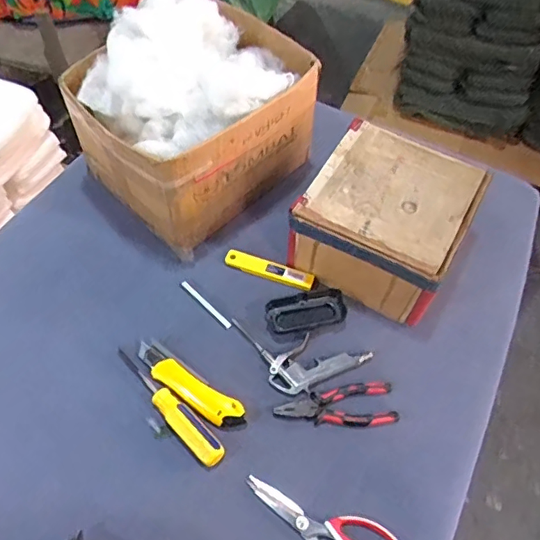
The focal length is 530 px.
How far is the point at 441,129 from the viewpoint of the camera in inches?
73.56

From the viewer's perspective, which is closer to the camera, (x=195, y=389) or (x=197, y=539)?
(x=197, y=539)

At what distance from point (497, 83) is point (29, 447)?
63.07 inches

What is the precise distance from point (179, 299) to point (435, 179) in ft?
1.303

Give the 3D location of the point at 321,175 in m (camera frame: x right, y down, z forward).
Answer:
(0.071, -0.132, 0.740)

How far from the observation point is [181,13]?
2.436ft

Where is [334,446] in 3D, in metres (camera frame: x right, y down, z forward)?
(0.081, 0.221, 0.666)

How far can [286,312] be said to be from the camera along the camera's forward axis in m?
0.750

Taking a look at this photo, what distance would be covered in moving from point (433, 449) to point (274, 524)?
22.1 centimetres

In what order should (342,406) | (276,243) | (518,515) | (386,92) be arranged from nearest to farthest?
(342,406)
(276,243)
(518,515)
(386,92)

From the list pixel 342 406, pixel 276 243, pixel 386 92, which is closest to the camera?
pixel 342 406

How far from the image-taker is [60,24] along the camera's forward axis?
1631mm

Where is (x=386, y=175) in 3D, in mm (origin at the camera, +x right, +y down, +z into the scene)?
(163, -132, 741)

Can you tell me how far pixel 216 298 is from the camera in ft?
2.513

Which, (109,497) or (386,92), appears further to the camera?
(386,92)

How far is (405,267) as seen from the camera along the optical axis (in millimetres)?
661

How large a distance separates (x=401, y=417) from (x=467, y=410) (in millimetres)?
111

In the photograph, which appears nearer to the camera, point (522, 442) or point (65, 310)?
point (65, 310)

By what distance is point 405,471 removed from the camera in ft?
2.156

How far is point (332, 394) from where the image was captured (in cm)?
68.9

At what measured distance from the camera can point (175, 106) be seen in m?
0.729

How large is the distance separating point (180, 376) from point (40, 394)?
17.8cm

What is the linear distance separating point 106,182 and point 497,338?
0.664 m
